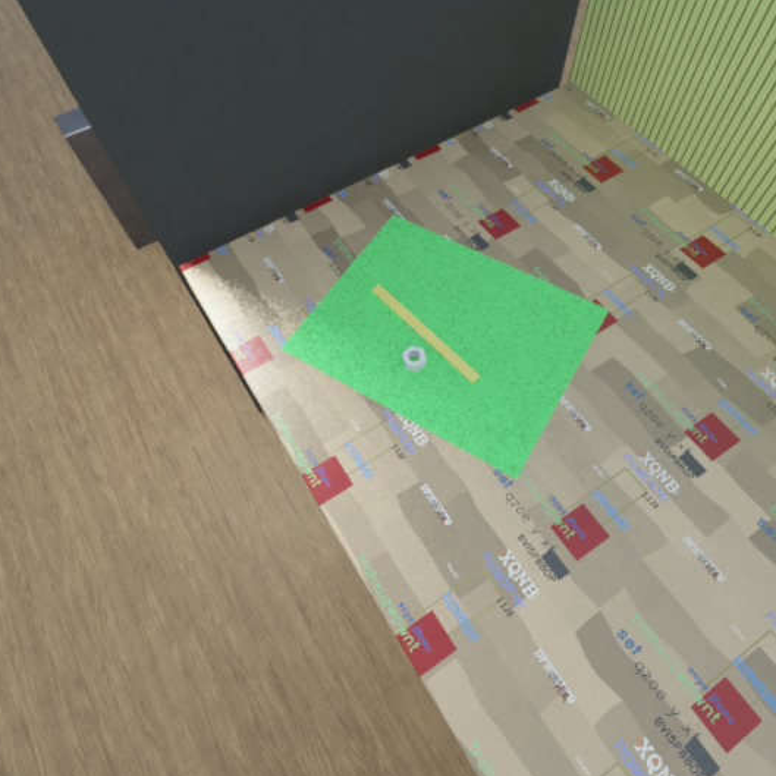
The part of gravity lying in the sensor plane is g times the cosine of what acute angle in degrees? 62
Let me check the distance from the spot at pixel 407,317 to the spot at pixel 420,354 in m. 0.093
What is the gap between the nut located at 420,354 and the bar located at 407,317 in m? 0.024
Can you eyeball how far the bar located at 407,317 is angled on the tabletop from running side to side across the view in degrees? 49
